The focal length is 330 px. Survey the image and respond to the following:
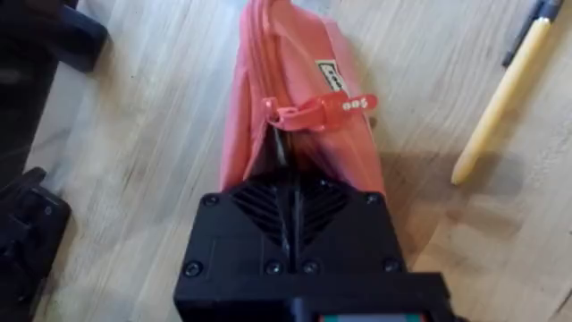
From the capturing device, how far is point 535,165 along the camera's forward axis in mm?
214

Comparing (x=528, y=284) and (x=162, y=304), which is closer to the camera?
(x=528, y=284)

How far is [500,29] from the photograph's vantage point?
8.47 inches

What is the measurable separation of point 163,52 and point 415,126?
8.46 inches

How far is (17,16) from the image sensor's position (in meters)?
0.236

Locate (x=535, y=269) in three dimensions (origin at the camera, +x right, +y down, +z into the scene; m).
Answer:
(0.163, 0.075, 0.216)

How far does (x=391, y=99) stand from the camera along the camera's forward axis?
0.234 meters

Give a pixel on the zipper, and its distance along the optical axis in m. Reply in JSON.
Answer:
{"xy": [268, 89], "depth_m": 0.186}

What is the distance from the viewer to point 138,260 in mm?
298

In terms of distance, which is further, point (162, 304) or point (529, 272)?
point (162, 304)

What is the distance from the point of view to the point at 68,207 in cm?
31.4

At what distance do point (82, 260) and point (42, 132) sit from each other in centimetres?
13.1

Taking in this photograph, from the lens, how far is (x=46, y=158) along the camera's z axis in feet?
1.054

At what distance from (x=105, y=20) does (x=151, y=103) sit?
0.089 metres

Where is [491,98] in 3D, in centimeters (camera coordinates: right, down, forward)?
(13.4, -3.8, 21.8)

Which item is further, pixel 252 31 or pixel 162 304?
pixel 162 304

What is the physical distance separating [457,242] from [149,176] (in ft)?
0.829

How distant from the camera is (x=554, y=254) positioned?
0.700 ft
